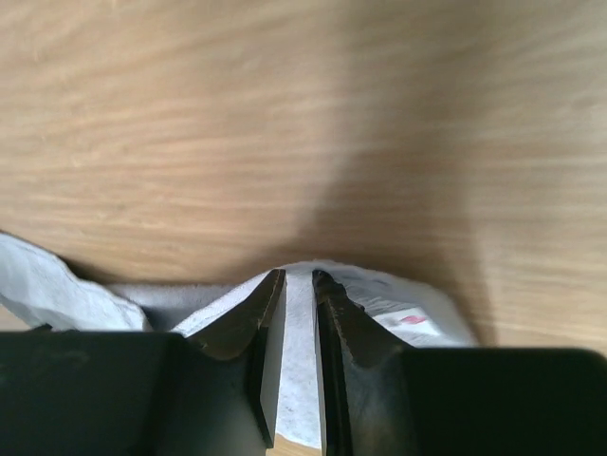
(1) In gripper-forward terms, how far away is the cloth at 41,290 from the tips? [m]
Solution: About 0.085 meters.
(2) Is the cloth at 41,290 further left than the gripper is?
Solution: Yes
